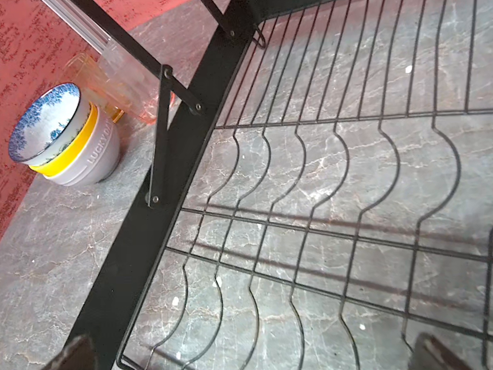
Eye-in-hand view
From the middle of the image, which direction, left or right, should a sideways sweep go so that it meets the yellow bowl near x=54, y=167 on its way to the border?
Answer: left
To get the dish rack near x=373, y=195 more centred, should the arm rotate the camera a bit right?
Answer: yes
